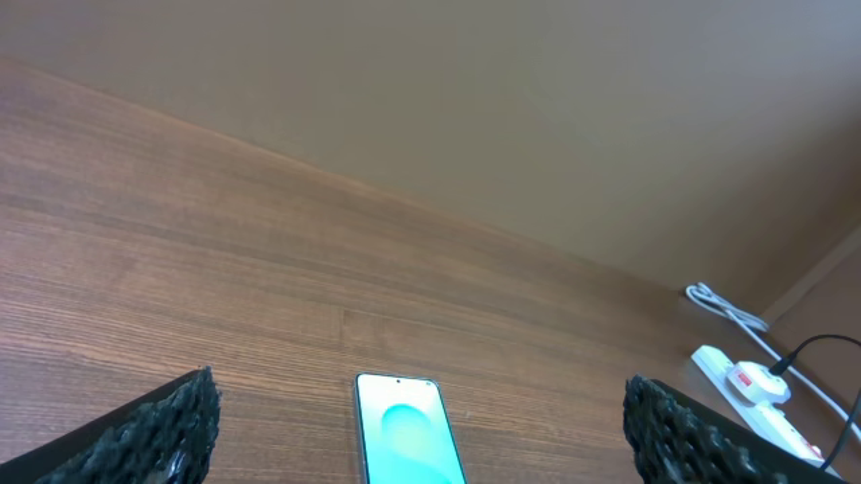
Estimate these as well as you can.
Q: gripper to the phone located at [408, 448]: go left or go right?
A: left
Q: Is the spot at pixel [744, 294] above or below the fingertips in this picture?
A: above
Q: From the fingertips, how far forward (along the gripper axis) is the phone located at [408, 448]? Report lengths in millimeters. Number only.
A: 130
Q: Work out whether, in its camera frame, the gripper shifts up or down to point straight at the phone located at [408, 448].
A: down
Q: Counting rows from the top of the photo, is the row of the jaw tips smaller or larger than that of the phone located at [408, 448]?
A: smaller
